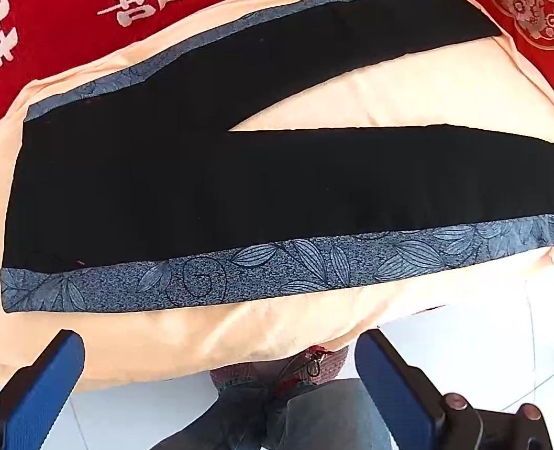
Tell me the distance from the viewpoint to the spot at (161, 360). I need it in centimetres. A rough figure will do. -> It's about 37 cm away.
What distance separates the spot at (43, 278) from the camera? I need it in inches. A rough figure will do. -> Its depth is about 13 in.
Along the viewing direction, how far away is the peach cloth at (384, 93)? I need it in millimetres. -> It's roughly 380 mm from the lens.
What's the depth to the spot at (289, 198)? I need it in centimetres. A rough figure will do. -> About 35 cm from the camera.
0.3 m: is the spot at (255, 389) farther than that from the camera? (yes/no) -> Yes.
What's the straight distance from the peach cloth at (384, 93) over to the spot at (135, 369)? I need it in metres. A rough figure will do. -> approx 0.49 m
